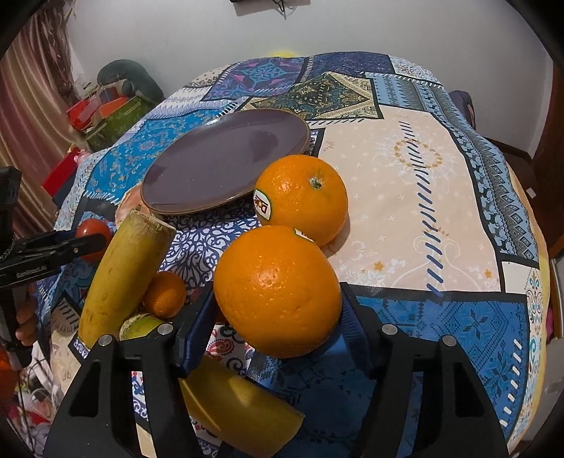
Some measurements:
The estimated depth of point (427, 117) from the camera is 23.0 cm.
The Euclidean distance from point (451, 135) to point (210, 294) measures 30.4 cm.
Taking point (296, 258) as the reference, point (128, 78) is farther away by 86.1 cm.
